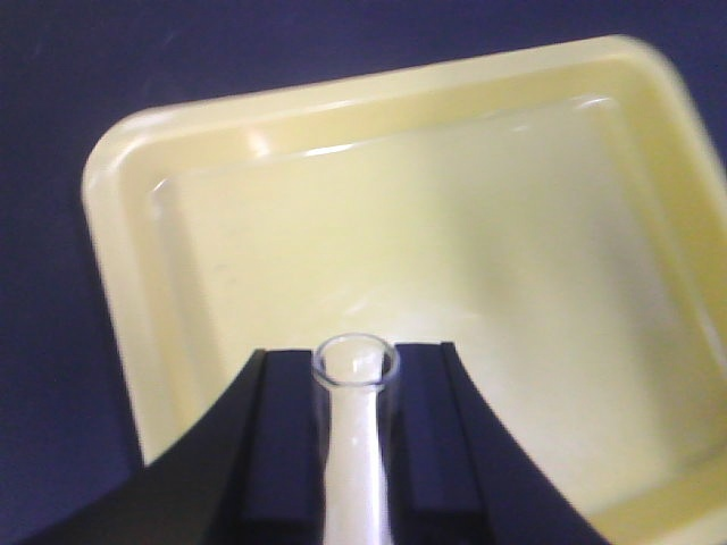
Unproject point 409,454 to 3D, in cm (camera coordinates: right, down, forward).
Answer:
(0.9, 3.0, 8.1)

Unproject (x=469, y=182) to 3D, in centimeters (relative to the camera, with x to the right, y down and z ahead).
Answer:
(7.0, -3.9, 32.4)

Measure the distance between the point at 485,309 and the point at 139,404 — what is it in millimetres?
181

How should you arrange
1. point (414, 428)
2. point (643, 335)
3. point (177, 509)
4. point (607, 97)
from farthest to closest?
point (607, 97) > point (643, 335) > point (414, 428) > point (177, 509)

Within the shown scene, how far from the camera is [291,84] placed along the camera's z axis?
1.036 feet

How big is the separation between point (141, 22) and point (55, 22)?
43 millimetres

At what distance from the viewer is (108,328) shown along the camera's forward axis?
0.865ft

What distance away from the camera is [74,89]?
289 mm

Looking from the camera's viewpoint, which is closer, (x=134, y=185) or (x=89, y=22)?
(x=134, y=185)

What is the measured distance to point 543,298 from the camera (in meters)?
0.32

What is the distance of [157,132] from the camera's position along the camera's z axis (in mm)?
260

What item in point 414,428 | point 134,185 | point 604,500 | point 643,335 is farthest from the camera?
point 643,335

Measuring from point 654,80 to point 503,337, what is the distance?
0.596 ft

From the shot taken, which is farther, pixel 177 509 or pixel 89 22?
pixel 89 22

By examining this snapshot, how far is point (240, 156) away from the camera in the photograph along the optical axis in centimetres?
28.5

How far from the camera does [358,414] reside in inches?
3.81

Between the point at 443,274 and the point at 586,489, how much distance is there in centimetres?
13.3

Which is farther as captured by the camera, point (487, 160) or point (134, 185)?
point (487, 160)

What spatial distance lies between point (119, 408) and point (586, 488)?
0.24 meters

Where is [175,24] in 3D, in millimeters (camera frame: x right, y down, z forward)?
(-97, -125, 311)

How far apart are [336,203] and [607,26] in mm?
235

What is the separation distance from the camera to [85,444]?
0.25m

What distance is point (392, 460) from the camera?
0.09m
